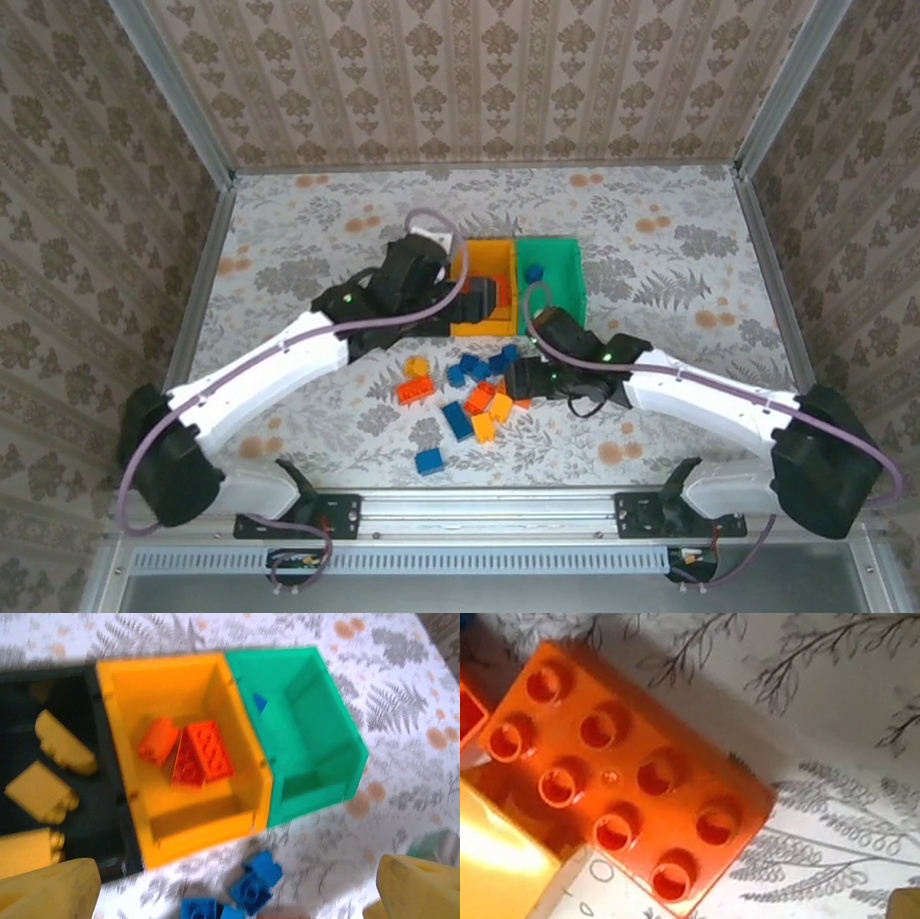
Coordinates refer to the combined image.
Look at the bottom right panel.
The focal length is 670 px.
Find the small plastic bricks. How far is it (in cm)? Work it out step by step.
Pixel: (626, 772)
Edge pixels: (514, 687), (733, 860)
Size in pixels = √((733 − 514)² + (860 − 687)²) = 279 px
Physical size ≈ 6.2 cm
Distance from the camera = focal length × physical size ÷ size in pixels = 670 × 6.2 ÷ 279 = 14.9 cm
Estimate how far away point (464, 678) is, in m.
0.163
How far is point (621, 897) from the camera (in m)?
0.170
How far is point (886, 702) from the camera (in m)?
0.148
